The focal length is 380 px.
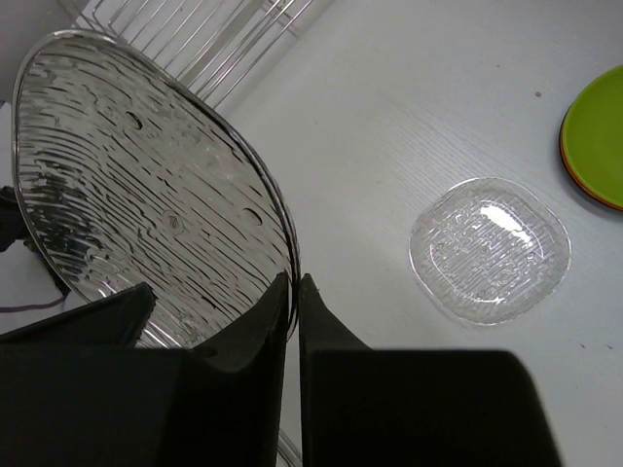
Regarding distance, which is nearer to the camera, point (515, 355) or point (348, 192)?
point (515, 355)

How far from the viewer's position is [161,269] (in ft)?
0.647

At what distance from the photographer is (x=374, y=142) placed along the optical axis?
1.533ft

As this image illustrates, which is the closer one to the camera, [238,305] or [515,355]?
[238,305]

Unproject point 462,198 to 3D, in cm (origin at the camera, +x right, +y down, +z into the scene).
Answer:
(16.8, -4.5, 42.4)

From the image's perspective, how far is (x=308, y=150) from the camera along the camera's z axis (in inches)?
19.49

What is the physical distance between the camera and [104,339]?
0.189 m

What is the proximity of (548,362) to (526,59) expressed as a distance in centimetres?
32.8

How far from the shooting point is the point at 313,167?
0.489 m

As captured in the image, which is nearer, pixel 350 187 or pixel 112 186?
pixel 112 186

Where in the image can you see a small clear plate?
[490,248]

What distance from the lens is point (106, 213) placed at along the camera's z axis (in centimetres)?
19.2

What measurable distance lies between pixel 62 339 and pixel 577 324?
1.402 ft

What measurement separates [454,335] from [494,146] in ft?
0.697

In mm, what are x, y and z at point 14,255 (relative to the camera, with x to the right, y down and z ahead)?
(-503, 27, 636)

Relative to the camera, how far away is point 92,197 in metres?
0.191

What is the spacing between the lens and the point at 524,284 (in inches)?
15.38

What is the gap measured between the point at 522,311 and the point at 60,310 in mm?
638

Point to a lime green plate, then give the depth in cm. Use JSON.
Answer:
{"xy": [600, 136], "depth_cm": 37.8}
